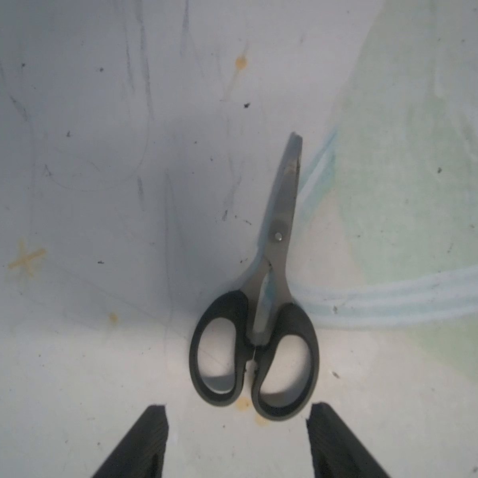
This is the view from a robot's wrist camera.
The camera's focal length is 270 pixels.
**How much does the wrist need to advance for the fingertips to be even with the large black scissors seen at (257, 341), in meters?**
Still 0.033 meters.

